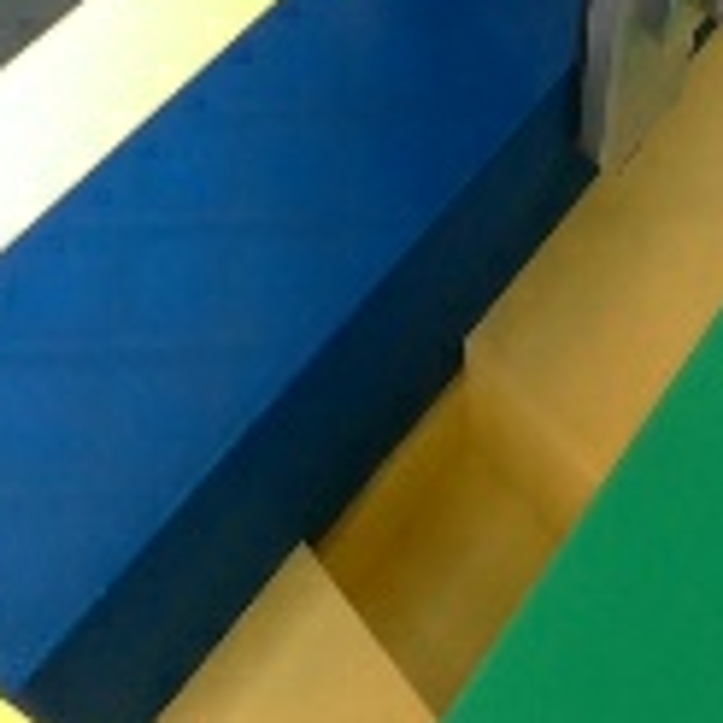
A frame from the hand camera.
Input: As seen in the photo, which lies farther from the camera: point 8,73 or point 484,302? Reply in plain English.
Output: Point 8,73 is the farther one.
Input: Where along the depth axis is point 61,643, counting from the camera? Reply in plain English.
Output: It's 11.1 centimetres away.
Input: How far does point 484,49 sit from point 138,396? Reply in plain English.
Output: Estimated: 6.2 centimetres.
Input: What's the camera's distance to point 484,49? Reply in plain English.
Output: Maybe 13.5 centimetres.
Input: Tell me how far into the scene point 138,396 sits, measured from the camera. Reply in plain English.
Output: Roughly 12.1 centimetres from the viewpoint.
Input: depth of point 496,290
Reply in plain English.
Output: 14.4 centimetres or so.
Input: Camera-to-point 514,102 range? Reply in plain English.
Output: Maybe 13.0 centimetres.
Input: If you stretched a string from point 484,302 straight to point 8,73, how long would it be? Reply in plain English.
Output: Straight line: 10.1 centimetres.
